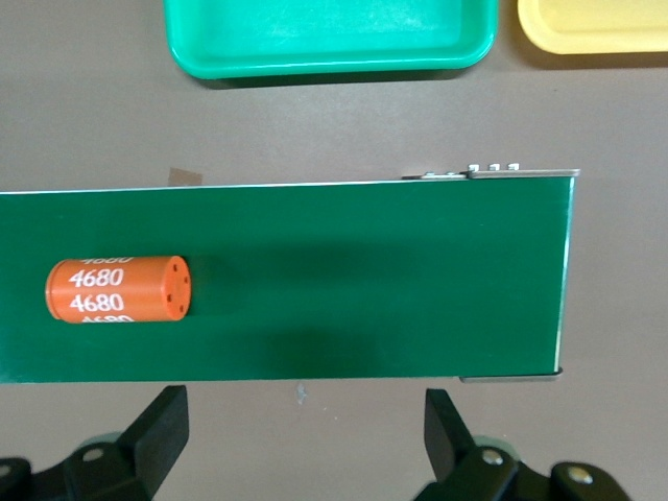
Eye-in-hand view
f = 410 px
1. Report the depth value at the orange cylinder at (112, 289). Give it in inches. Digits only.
10.1
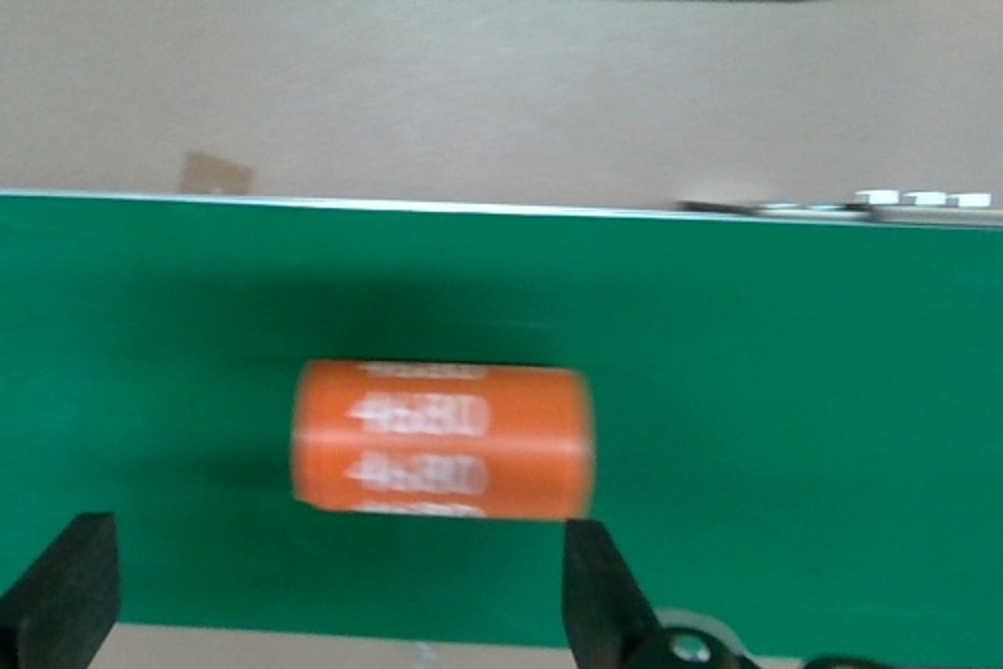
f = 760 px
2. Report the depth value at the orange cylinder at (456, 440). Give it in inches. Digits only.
7.7
